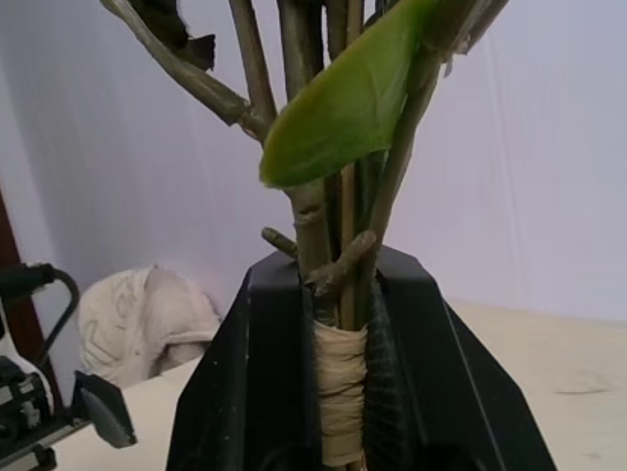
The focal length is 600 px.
How far is the surface at [377, 187] to the surface at [269, 114] in centimetres? No need to be exact. Spell it out.

Two centimetres

Could you figure out which of the surface at [377, 187] and the surface at [26, 369] is farther away?

The surface at [26, 369]

Let me know the depth of the surface at [378, 172]. Report lengths in centimetres. No need to be exact. Spell it out.

Seven centimetres

How far is the surface at [43, 426] from where the picture was taken in centimetres? No need to be exact. Spell it out.

Twenty-nine centimetres

Length of the straight line joining the surface at [26, 369] and the surface at [416, 310] in centimetres? No need to be exact. Spell it out.

Twenty-eight centimetres

